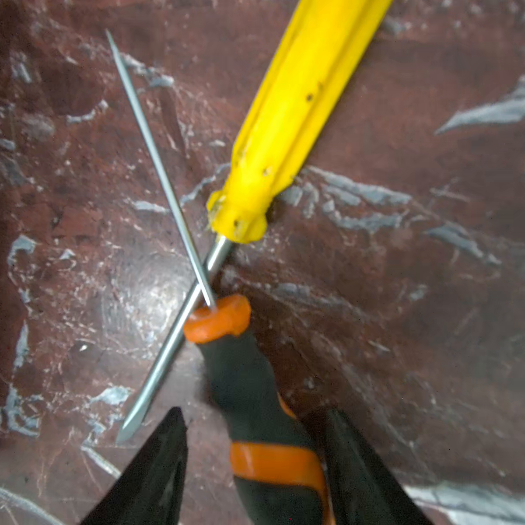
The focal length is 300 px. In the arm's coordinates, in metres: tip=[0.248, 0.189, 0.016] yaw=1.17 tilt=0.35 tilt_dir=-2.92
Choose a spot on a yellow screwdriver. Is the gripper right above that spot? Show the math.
Yellow screwdriver: pixel (295, 104)
Spot straight below the gripper: (255, 426)
Gap right in the image ≈ 0.011 m
Gap up in the image ≈ 0.086 m
Image right, in the arm's axes = (cos(yaw), sin(yaw)) = (cos(1.17), sin(1.17)) = (0.390, 0.921)
Image up, in the arm's axes = (-sin(yaw), cos(yaw)) = (-0.921, 0.390)
Move = gap right × image right + gap up × image up = 0.011 × (0.390, 0.921) + 0.086 × (-0.921, 0.390) = (-0.075, 0.044) m
Target = tip + move = (0.248, 0.189) + (-0.075, 0.044) = (0.173, 0.233) m
Distance to move = √((-0.075)² + 0.044²) = 0.087 m
Lined up (within 0.02 m)? 0.087 ≥ 0.02, so no
